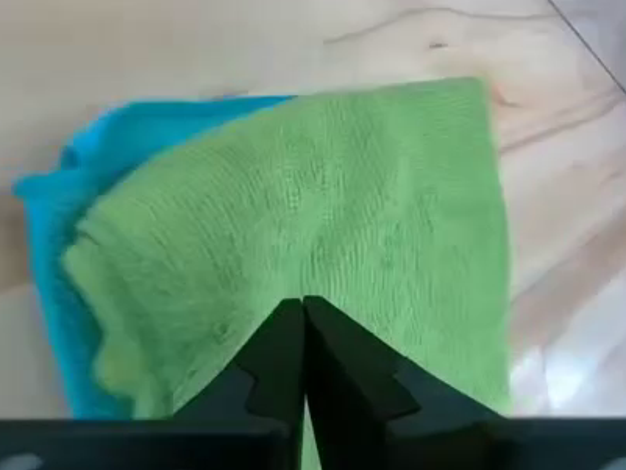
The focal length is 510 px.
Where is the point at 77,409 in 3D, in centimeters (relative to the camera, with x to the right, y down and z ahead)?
(-6.4, 4.8, 13.0)

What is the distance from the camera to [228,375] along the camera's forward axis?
0.07m

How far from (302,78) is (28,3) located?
0.326ft

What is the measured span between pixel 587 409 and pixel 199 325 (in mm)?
310

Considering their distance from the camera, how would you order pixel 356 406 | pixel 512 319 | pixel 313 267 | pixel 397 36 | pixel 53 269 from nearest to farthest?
pixel 356 406 → pixel 53 269 → pixel 313 267 → pixel 397 36 → pixel 512 319

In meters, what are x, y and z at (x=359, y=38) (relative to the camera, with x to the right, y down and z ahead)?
(0.019, -0.084, 0.219)

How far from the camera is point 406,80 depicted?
0.24m

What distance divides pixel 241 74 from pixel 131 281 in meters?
0.09

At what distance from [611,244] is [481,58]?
18.6cm

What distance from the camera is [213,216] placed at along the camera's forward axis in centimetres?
14.0

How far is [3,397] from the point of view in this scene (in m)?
0.12

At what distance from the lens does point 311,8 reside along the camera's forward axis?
7.93 inches

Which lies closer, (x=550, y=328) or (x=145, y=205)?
(x=145, y=205)

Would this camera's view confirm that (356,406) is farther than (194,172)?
No

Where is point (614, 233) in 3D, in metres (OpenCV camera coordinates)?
(0.212, -0.001, 0.385)

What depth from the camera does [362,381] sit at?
6.9 cm

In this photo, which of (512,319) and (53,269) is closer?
(53,269)

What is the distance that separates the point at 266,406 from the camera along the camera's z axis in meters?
0.06

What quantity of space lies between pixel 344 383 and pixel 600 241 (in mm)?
352

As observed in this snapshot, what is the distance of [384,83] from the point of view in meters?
0.23

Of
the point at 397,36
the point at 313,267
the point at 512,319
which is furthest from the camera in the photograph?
the point at 512,319

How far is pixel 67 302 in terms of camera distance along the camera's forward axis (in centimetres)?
12.8
